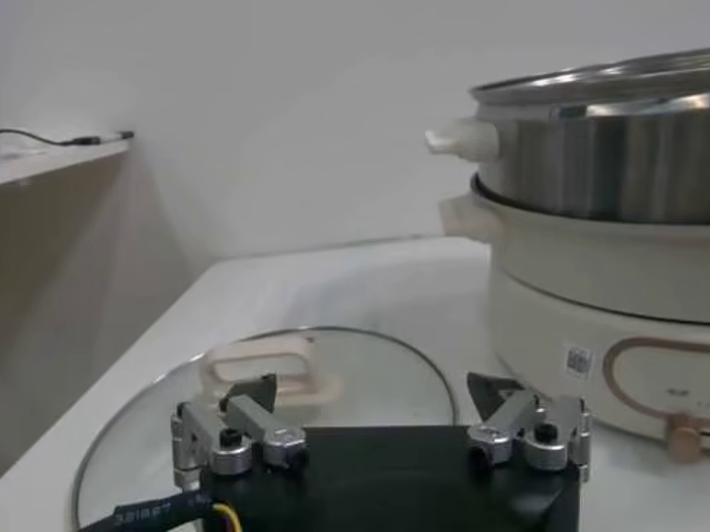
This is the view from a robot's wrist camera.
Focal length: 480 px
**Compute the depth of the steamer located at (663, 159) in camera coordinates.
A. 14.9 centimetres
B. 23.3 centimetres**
B. 23.3 centimetres

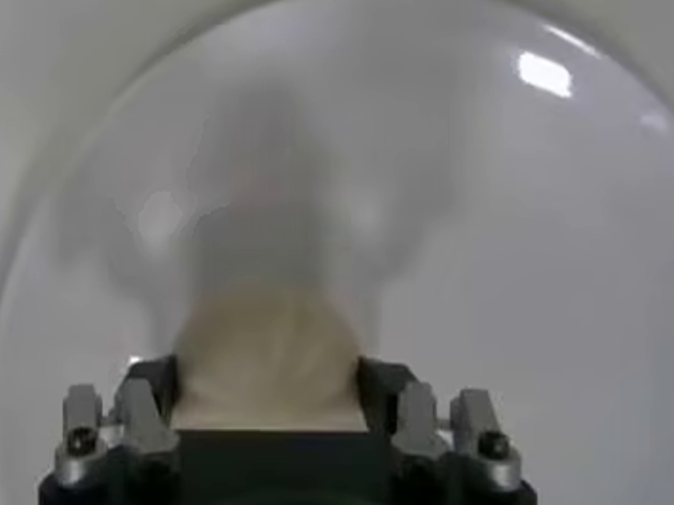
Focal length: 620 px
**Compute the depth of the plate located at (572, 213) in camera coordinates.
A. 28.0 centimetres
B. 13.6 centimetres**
A. 28.0 centimetres

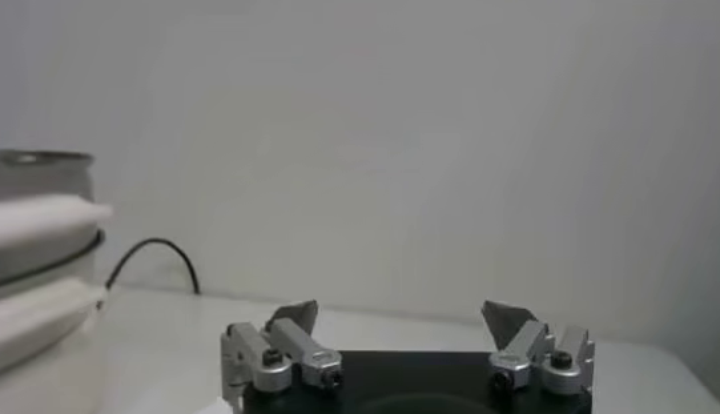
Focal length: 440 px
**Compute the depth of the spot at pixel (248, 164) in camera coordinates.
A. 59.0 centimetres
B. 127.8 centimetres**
A. 59.0 centimetres

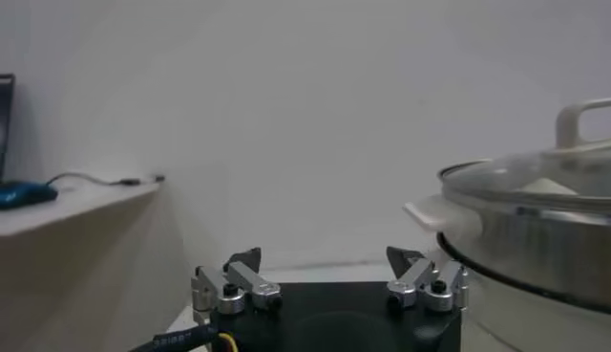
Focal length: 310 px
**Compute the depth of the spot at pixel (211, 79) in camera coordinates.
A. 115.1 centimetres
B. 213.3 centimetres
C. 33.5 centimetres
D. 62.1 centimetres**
D. 62.1 centimetres

